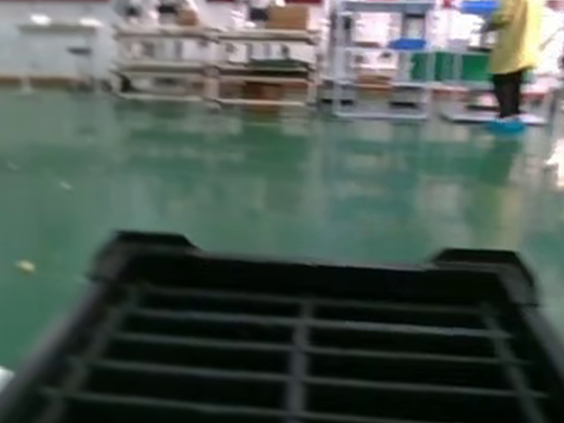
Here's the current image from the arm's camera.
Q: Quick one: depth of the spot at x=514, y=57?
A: Roughly 485.2 centimetres
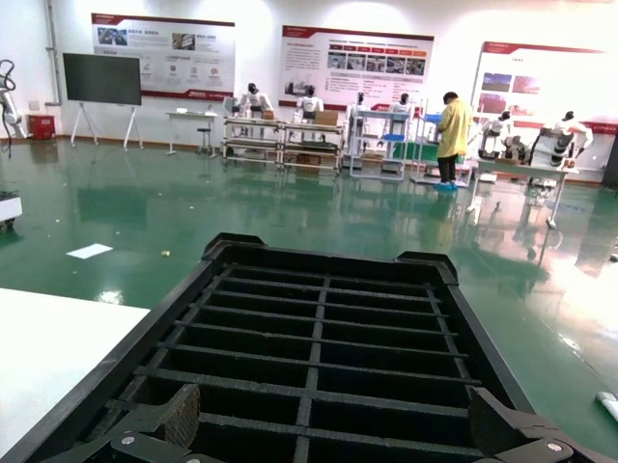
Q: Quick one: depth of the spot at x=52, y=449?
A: Roughly 23.7 centimetres
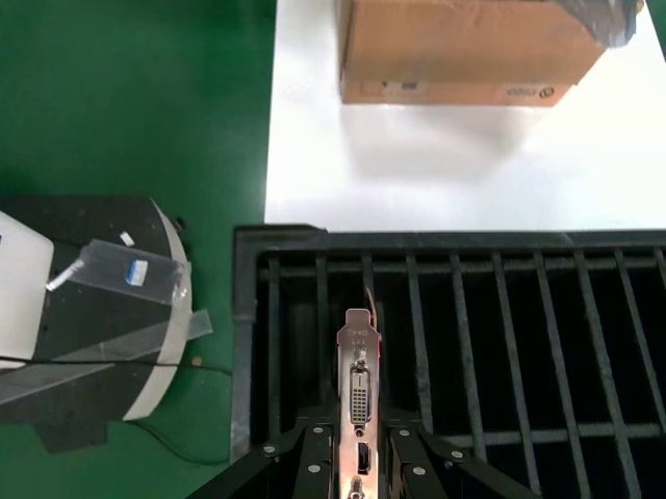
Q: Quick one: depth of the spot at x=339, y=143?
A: Roughly 54.3 centimetres
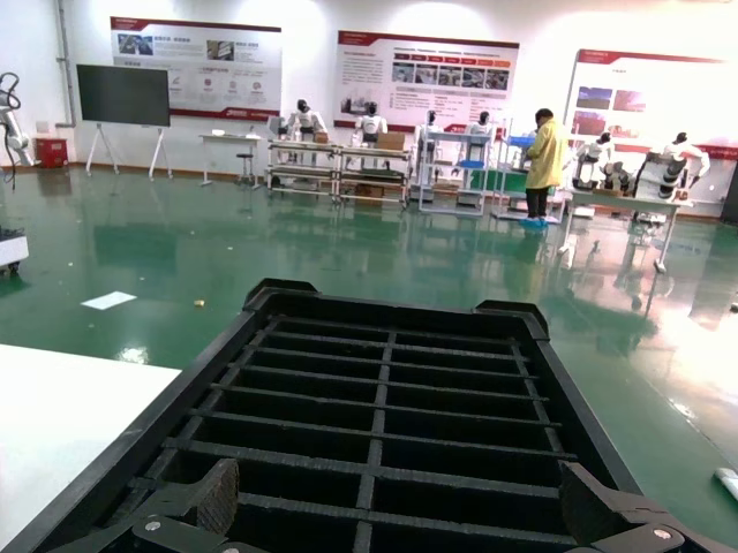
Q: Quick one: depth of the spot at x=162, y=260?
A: Roughly 336.0 centimetres
